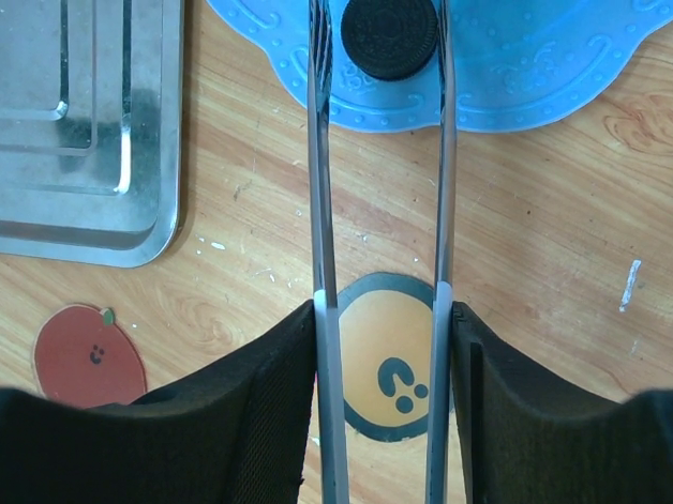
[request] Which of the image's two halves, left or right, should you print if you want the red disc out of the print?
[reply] Right
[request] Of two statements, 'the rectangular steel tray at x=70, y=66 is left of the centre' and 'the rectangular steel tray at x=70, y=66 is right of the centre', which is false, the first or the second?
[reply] The second
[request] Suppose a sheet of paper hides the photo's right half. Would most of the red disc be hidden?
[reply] No
